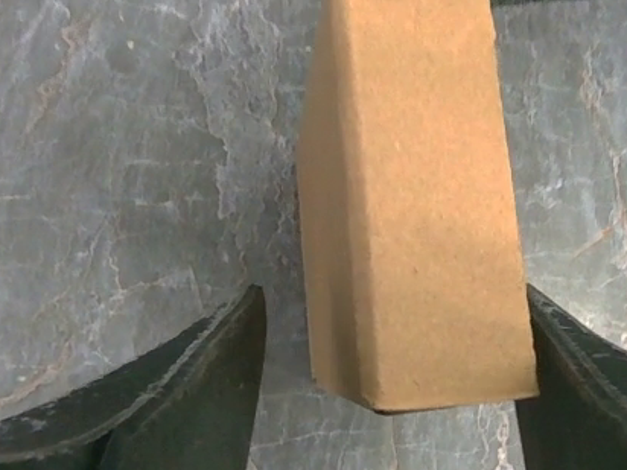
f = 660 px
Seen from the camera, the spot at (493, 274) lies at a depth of 4.2 in.
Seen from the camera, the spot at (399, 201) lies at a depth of 4.2 in.
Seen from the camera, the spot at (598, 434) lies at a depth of 3.3 in.
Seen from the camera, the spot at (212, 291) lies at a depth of 9.2 in.
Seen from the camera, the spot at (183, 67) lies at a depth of 10.0 in.
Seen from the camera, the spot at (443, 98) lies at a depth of 4.3 in.
